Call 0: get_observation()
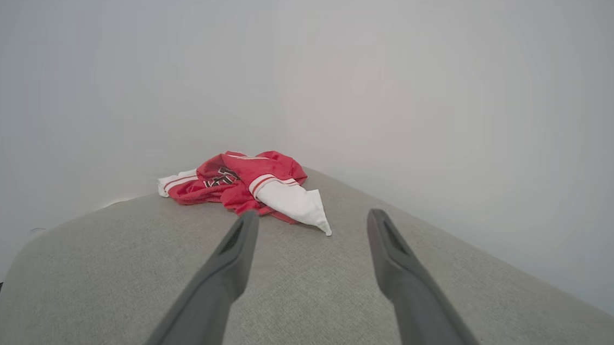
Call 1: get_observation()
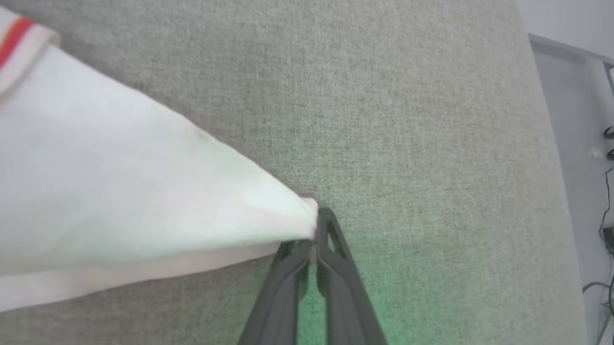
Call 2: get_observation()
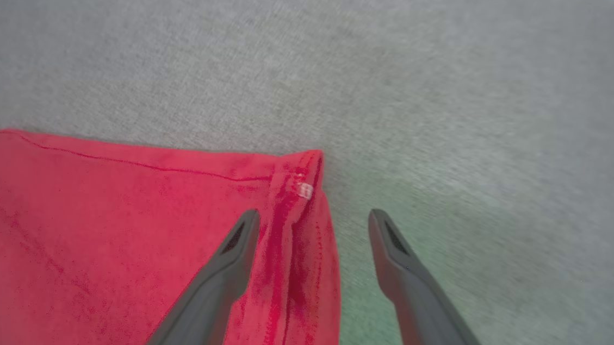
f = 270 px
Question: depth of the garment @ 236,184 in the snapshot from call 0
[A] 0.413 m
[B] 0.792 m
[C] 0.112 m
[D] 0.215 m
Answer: A

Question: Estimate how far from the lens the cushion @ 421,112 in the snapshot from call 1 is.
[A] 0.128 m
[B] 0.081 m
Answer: A

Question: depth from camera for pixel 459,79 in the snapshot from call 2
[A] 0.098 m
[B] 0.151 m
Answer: B

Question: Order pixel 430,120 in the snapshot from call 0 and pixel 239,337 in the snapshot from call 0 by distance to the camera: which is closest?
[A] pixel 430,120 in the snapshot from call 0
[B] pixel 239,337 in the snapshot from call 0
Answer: B

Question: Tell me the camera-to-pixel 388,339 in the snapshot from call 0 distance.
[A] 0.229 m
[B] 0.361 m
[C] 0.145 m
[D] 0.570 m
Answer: A

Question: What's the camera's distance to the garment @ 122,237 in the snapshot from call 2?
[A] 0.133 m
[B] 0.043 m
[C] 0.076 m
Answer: A

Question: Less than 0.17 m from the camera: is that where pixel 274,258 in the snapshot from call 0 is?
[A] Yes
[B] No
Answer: B

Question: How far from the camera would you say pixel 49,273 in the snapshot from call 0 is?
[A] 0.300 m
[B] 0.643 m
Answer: A

